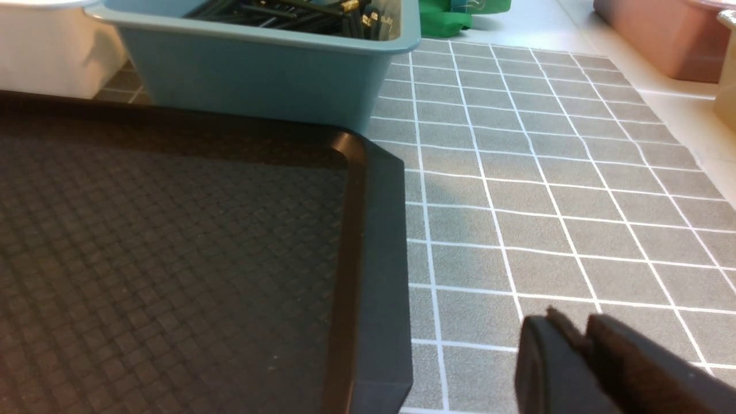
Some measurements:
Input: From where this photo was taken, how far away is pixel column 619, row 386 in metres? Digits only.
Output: 0.086
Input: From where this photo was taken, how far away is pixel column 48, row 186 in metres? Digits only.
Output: 0.360
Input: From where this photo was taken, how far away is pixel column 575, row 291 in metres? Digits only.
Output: 0.347
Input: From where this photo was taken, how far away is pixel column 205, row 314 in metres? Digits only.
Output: 0.291
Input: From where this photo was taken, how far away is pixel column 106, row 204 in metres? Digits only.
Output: 0.352
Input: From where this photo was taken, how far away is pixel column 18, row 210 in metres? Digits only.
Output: 0.338
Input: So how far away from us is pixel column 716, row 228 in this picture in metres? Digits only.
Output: 0.421
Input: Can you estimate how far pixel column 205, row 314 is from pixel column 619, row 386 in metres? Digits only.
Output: 0.247
